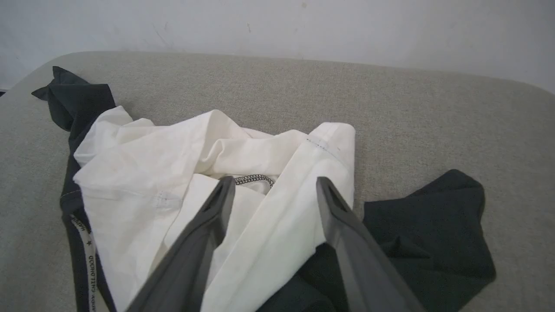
The camera sees pixel column 192, row 65 at a depth of 15.4 in.
The range from the camera to pixel column 456, row 11 is 13.6 in.
The camera is separated from pixel column 429, row 233 by 6.8 in.
The depth at pixel column 239, row 115 is 11.1 in.
Pixel column 177, row 173 appears at a camera distance of 7.1 in.
Of pixel column 327, row 89 and pixel column 381, row 157, the one in front from the camera's view is pixel column 381, row 157.
